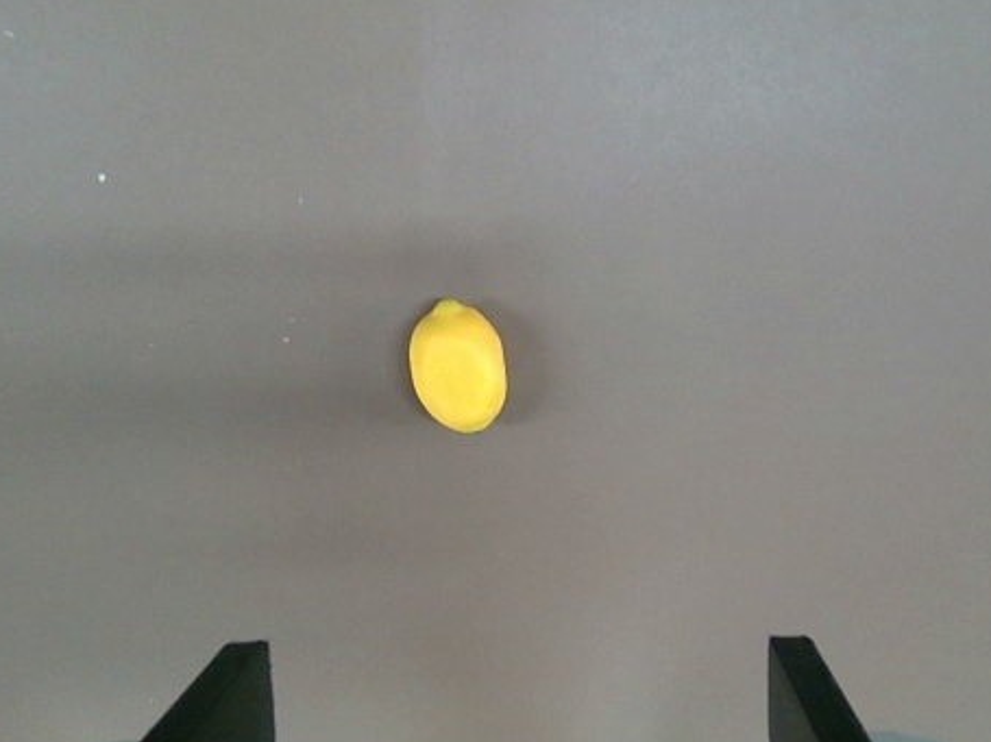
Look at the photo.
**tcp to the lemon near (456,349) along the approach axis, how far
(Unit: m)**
Still 0.383 m.

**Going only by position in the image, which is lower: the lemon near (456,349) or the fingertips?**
The fingertips are lower in the image.

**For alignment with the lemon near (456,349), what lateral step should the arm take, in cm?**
My estimate is 6.3 cm to the left.

